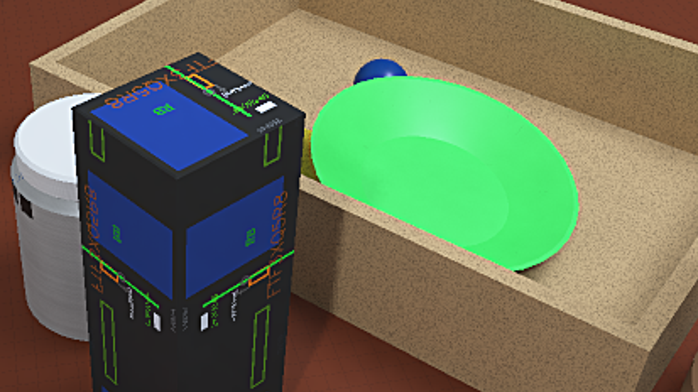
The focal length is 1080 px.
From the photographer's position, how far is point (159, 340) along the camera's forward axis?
452 mm

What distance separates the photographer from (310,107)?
0.783 m

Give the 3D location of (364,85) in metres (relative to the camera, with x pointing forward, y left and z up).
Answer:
(0.708, -0.009, 0.072)

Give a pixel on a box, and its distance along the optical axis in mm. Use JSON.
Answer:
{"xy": [188, 255], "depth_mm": 419}

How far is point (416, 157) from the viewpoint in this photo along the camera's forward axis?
0.702m

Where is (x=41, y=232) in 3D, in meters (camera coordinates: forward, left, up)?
(0.531, 0.155, -0.018)

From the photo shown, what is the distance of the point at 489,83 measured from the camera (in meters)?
0.831

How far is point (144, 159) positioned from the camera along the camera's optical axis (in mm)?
401

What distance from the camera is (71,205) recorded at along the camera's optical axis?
0.519 metres

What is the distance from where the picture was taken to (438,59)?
2.798 ft

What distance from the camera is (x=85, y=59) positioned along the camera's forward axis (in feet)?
2.264

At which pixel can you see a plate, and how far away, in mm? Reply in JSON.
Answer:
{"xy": [448, 166], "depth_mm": 704}
